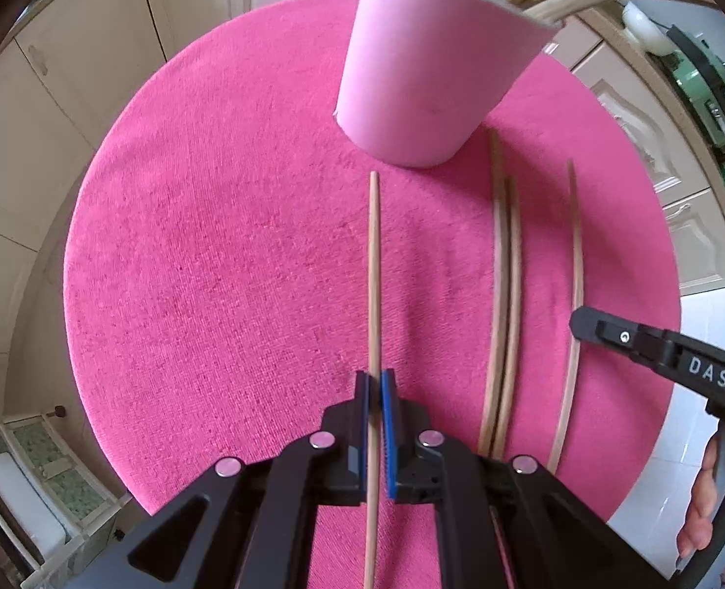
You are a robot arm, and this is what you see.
Which one is closer to the lens, the round pink cloth-covered table at (222, 245) or the pink cup at (433, 69), in this image? Use a full sentence.
Of the round pink cloth-covered table at (222, 245) and the pink cup at (433, 69), the lower depth value goes to the pink cup.
Point (564, 215) or point (443, 134): which one is farther away from the camera? Use a full sentence.
Between point (564, 215) and point (443, 134), the more distant from the lens is point (564, 215).
Quick one: depth of point (580, 431)? Tell me briefly.
Point (580, 431) lies at roughly 14.4 cm from the camera.
Guess how far point (385, 236) is from the lens. Tell me briefly.
The image puts point (385, 236) at a depth of 14.1 cm.
nearer the camera? point (404, 97) or point (256, 61)
Use a full sentence.
Looking at point (404, 97) and point (256, 61), what sits nearer the lens is point (404, 97).
Range to point (414, 163)? Tell me briefly.
Point (414, 163) sits 14.7 cm from the camera.
